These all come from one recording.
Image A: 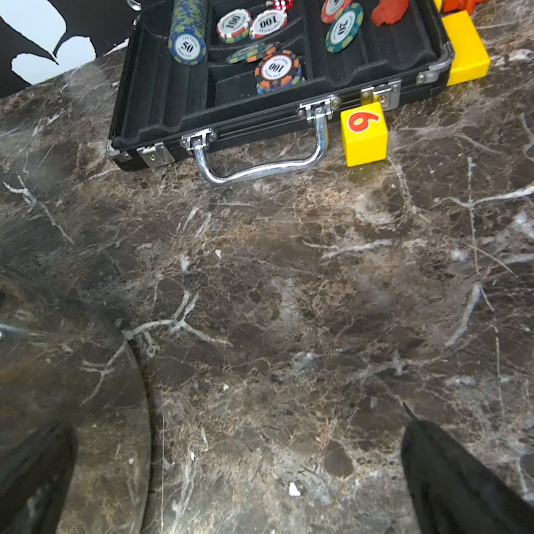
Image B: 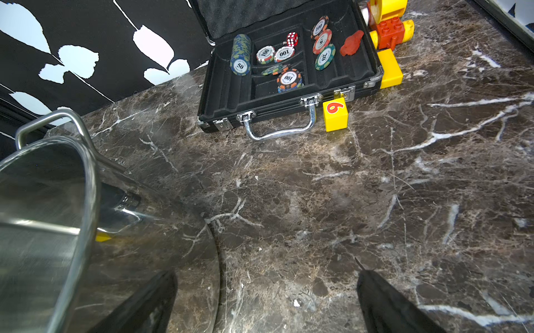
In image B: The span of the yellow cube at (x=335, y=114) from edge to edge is 1.2 inches.
